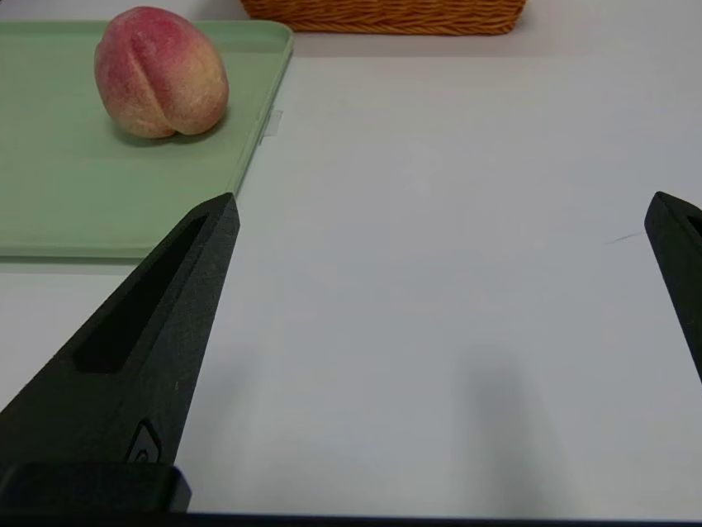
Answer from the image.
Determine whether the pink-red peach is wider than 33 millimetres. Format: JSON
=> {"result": true}
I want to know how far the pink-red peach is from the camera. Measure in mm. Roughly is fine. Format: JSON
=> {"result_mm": 288}
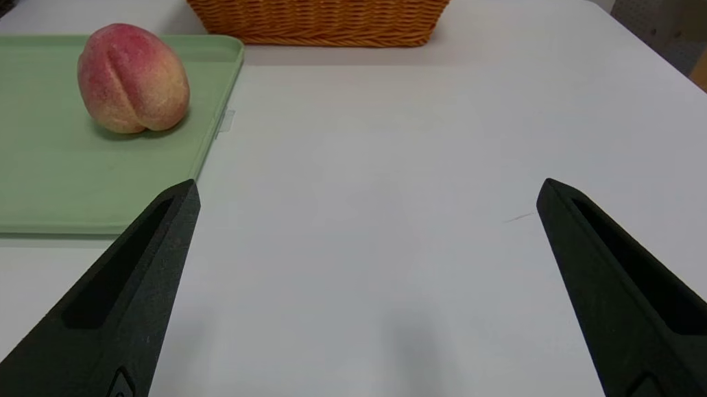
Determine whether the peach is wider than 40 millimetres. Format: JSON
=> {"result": true}
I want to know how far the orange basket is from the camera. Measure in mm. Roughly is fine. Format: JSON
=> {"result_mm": 410}
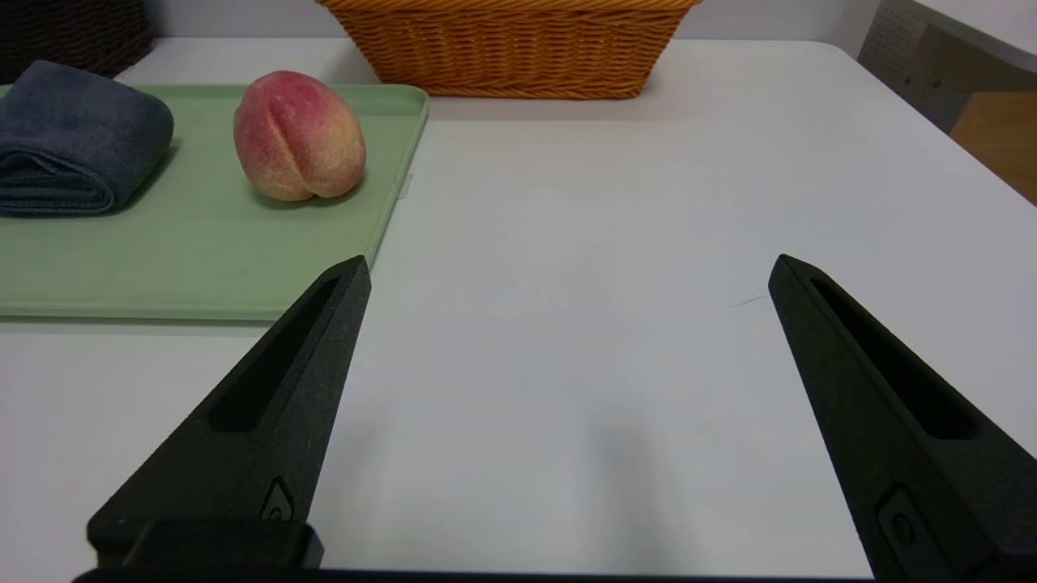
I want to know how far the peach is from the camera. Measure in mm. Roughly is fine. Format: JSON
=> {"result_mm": 287}
